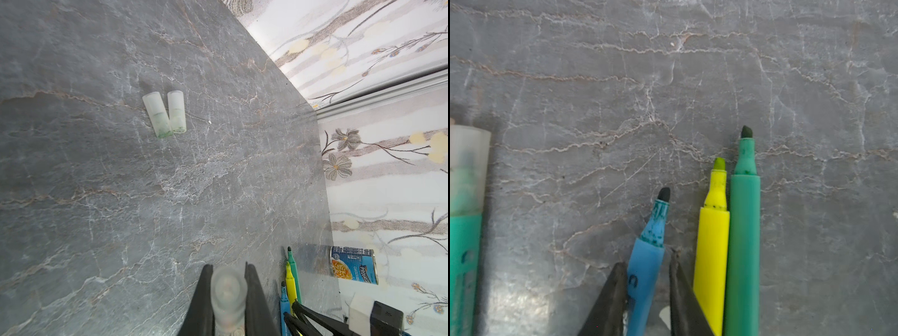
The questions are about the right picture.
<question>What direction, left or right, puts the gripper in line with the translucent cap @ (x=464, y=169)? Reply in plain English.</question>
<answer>Horizontally, the translucent cap @ (x=464, y=169) is offset from the gripper to the left.</answer>
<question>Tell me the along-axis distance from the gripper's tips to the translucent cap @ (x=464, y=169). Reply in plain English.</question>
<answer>Along the tool axis, the translucent cap @ (x=464, y=169) sits beyond the tool tip by 1.7 centimetres.</answer>
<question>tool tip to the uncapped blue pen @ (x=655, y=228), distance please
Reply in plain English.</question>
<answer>The Euclidean distance from the gripper fingertips to the uncapped blue pen @ (x=655, y=228) is 2.0 centimetres.</answer>
